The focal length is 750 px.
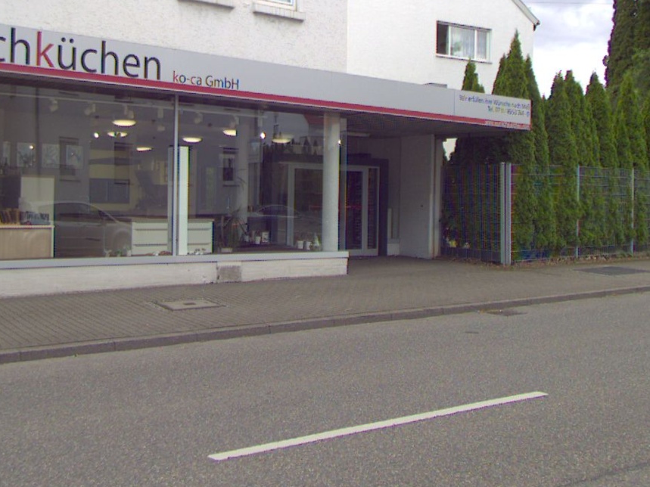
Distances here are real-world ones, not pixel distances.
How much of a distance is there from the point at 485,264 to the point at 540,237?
2.56 meters

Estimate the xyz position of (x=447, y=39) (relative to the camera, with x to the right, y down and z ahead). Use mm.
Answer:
(5343, -8664, 33296)

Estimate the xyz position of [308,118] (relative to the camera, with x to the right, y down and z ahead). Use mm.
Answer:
(-370, -2544, 15677)

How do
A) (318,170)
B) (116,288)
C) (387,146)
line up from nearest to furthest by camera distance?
(116,288) → (318,170) → (387,146)

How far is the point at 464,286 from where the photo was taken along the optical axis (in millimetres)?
12475

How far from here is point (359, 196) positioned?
1823 cm

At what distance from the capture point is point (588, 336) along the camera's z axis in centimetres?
866

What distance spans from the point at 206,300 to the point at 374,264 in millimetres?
5201

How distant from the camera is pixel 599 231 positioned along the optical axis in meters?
19.1

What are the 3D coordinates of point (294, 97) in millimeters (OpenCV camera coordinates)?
(-516, -2321, 12255)

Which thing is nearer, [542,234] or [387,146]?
[542,234]

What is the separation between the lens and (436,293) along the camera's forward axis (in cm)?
1142

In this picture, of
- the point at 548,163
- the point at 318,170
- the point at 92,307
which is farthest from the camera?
the point at 548,163

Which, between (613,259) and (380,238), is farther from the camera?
(380,238)

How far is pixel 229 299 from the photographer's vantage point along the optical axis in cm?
1012

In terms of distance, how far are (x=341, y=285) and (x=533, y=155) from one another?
292 inches

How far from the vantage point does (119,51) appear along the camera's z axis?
33.6 ft

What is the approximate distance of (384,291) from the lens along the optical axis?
1140 centimetres

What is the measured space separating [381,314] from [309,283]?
1.91 m

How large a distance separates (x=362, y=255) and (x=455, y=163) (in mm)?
3257

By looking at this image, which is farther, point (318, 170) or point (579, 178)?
point (579, 178)

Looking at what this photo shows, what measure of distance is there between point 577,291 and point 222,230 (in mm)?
6505

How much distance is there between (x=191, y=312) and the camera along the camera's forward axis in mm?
9152
